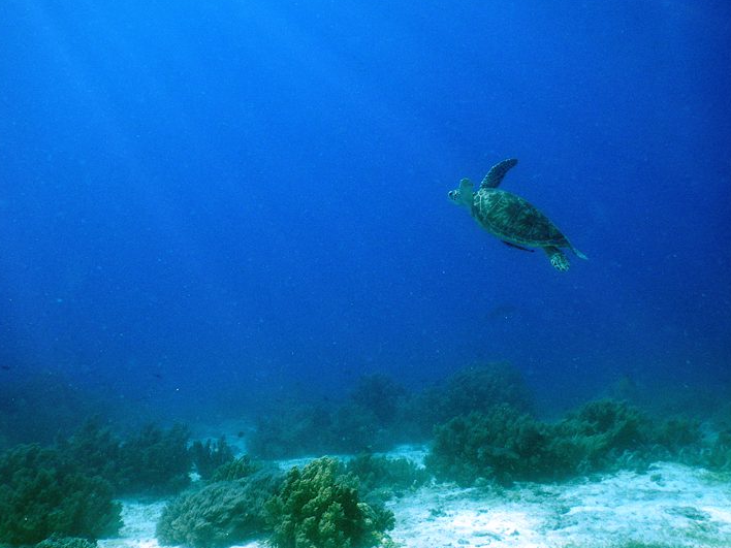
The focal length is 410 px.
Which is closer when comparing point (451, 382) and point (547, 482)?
point (547, 482)

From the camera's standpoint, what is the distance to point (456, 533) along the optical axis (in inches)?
217

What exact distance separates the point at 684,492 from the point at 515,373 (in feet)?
35.9

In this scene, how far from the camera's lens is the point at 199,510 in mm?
6271

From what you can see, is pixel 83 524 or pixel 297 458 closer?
pixel 83 524

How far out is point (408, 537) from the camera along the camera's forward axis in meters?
5.52

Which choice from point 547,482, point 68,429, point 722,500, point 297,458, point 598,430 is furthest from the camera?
point 68,429

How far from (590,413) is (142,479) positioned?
10565mm

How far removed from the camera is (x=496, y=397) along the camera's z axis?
14514 millimetres

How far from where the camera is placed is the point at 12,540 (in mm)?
6272

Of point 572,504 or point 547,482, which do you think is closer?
point 572,504

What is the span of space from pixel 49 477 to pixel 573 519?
871 centimetres

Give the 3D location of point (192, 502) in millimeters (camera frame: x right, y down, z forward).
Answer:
(-2799, 3685, 6618)

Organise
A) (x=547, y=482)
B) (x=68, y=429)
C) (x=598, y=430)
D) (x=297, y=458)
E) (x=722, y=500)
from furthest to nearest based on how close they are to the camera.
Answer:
(x=68, y=429) > (x=297, y=458) > (x=598, y=430) > (x=547, y=482) > (x=722, y=500)

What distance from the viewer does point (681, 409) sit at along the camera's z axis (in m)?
16.5

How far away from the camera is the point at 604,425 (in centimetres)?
938

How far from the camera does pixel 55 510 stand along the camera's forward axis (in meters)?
6.59

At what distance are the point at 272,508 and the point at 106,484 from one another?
4386 mm

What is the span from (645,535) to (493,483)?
294 centimetres

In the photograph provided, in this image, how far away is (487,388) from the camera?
48.4ft

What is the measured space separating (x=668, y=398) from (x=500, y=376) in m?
8.64

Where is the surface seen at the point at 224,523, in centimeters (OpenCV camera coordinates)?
(-207, 366, 602)

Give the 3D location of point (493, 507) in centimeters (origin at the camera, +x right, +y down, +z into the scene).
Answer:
(195, 357, 640)
